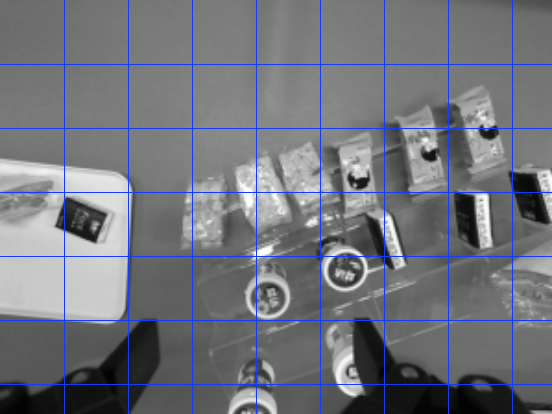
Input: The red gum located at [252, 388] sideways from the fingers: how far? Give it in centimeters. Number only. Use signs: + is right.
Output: -2.3
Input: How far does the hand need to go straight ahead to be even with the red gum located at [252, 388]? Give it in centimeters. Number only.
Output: 19.8
